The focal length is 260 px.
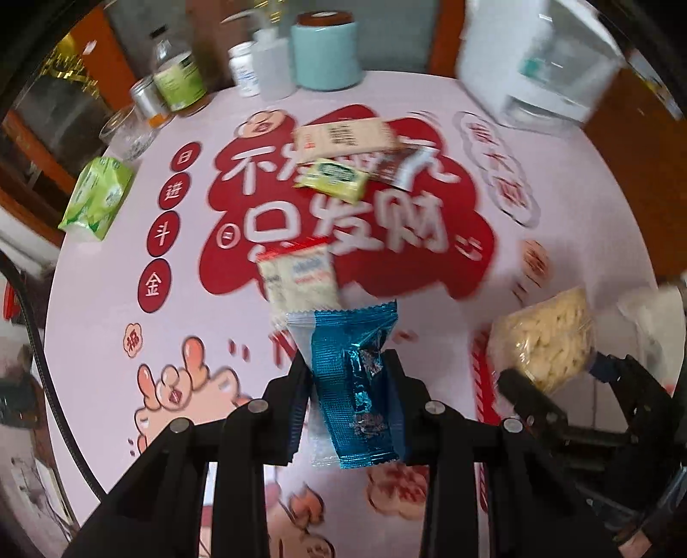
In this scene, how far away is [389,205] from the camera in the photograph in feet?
0.87

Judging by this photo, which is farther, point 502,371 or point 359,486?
point 359,486

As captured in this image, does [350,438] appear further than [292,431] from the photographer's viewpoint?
Yes

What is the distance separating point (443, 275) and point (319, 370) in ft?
0.59

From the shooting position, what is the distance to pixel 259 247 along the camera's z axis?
253mm

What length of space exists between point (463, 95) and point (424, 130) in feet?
0.57

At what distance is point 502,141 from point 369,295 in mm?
333

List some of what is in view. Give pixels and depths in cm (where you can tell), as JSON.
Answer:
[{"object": "green tissue pack", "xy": [97, 198]}, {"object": "yellow-green packet", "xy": [332, 180], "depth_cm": 25.7}, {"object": "white cracker packet", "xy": [300, 279], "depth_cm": 22.8}, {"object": "beige biscuit pack", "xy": [343, 137], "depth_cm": 28.2}, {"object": "table", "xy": [107, 300]}, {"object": "blue foil packet", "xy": [356, 386], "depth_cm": 10.0}]

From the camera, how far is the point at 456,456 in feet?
0.18

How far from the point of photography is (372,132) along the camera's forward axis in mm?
286

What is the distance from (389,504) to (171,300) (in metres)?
0.29

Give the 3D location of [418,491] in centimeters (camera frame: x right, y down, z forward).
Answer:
(7.0, 18.1, 18.1)

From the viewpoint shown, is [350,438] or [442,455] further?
[350,438]

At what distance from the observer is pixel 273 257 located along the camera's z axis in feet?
0.78

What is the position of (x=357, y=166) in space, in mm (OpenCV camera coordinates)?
(19, -144, 284)

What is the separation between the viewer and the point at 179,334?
0.23 meters

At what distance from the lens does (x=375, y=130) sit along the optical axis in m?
0.29

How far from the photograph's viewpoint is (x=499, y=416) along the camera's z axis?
19.9 cm
